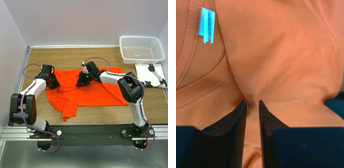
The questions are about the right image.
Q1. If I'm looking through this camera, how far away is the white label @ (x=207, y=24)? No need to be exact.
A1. 13 cm

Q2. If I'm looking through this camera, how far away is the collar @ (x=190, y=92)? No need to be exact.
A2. 15 cm

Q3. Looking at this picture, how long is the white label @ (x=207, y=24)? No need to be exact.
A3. 3 cm

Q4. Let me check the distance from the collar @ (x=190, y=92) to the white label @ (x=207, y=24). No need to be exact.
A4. 8 cm

